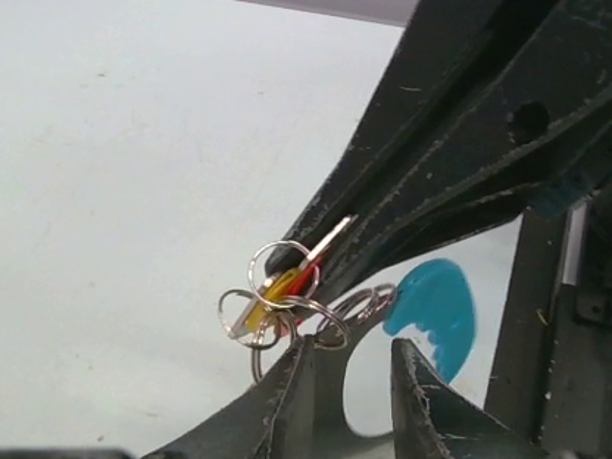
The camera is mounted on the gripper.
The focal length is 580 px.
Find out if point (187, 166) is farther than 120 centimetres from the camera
No
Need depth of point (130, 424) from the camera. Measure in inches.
15.9 inches
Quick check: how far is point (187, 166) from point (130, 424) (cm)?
25.2 centimetres
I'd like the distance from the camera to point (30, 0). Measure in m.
0.771 metres
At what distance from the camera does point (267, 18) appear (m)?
0.709 metres
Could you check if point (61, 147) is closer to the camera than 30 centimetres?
No
